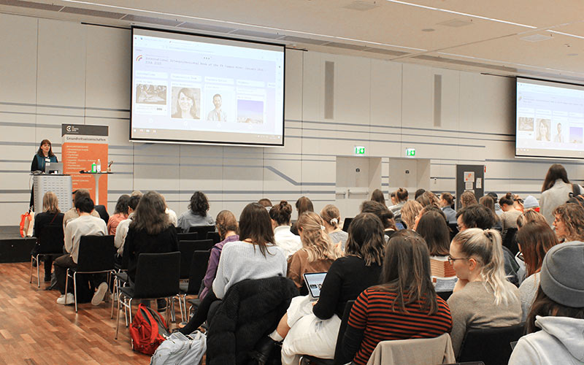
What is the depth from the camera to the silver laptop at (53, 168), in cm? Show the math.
Opposite edges: (44, 168), (63, 168)
Real size parallel to the image plane ≈ 30.8 cm
Size in the image = 63 - 44 = 19 px
Focal length ≈ 550 px
Distance from the camera = focal length * real size / size in the image = 550 * 30.8 / 19 = 891.6 cm
